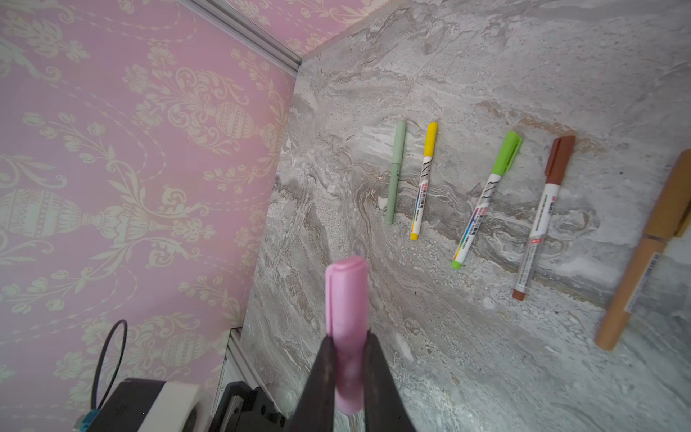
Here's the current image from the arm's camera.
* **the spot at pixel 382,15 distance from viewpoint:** 43.4 cm
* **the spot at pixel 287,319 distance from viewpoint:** 48.6 cm
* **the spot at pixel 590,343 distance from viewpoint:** 18.6 cm
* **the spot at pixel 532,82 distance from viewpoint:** 24.4 cm
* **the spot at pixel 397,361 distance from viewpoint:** 29.8 cm
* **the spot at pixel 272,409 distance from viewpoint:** 22.9 cm
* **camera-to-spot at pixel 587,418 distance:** 18.0 cm
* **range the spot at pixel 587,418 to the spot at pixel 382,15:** 54.9 cm
